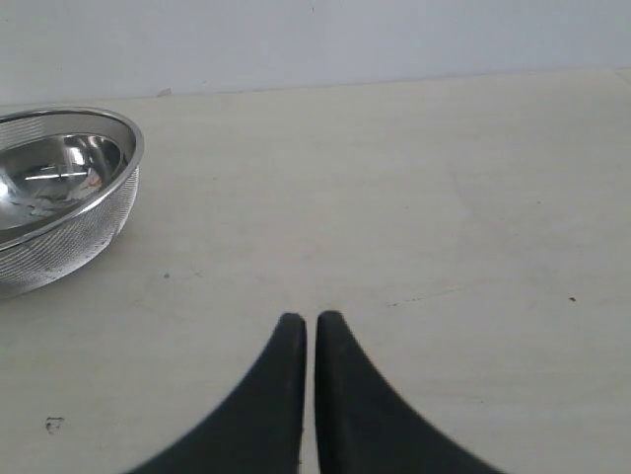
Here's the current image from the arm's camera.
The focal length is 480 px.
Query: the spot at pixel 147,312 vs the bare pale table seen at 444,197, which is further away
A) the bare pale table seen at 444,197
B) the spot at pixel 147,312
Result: A) the bare pale table seen at 444,197
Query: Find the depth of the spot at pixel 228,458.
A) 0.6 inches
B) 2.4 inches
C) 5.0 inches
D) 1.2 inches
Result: B) 2.4 inches
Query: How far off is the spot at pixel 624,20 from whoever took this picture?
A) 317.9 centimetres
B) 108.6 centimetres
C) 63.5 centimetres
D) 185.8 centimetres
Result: C) 63.5 centimetres
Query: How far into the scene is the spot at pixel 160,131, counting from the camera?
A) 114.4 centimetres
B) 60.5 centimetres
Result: B) 60.5 centimetres
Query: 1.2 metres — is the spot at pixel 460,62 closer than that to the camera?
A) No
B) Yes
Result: B) Yes
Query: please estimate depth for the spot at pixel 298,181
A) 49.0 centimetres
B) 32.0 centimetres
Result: A) 49.0 centimetres
